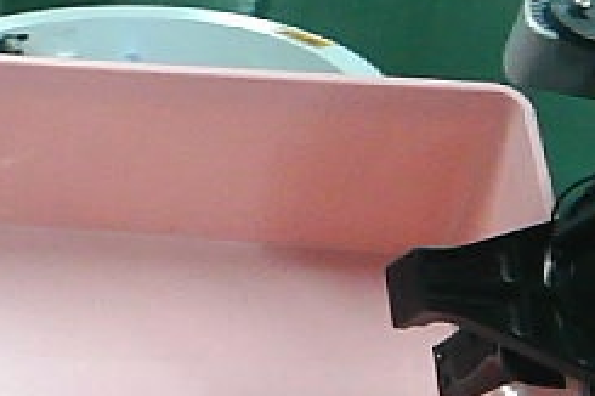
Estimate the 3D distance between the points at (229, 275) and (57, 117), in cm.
10.6
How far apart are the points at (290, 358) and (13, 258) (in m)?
0.128
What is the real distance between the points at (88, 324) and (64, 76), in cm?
10.7
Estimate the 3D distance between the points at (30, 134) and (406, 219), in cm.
16.6
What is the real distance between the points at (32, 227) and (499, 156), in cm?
20.1
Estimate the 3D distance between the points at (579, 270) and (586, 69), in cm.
6.5
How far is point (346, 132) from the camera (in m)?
0.482
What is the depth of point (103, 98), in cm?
47.1
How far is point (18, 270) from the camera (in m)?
0.517
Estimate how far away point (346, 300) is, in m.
0.515
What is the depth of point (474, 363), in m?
0.430
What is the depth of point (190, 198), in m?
0.515
